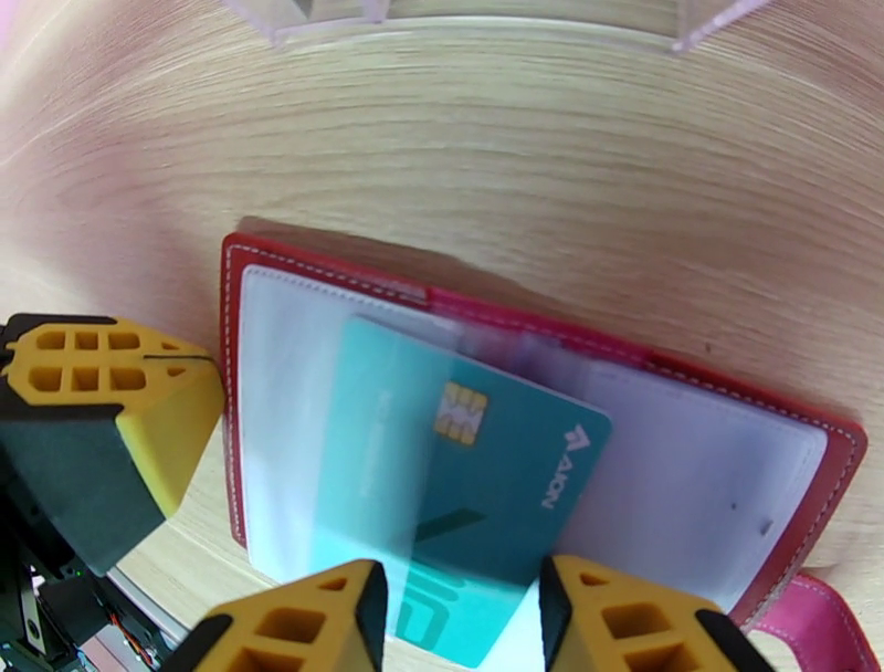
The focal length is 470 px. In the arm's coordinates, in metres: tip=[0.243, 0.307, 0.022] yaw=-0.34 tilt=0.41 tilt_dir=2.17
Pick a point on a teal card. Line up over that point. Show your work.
Teal card: at (464, 475)
Going straight down, the gripper lands at: (471, 568)
Offset right in the image ≈ -0.001 m
Offset up in the image ≈ 0.025 m
Image right, in the arm's axes = (cos(yaw), sin(yaw)) = (cos(-0.34), sin(-0.34)) = (0.943, -0.333)
Image up, in the arm's axes = (-sin(yaw), cos(yaw)) = (0.333, 0.943)
Move = offset right × image right + offset up × image up = -0.001 × (0.943, -0.333) + 0.025 × (0.333, 0.943) = (0.007, 0.024) m
Goal = tip + move = (0.243, 0.307) + (0.007, 0.024) = (0.250, 0.331) m
Distance to move = √(0.007² + 0.024²) = 0.025 m
Lined up already (within 0.02 m)? 0.025 ≥ 0.02, so no
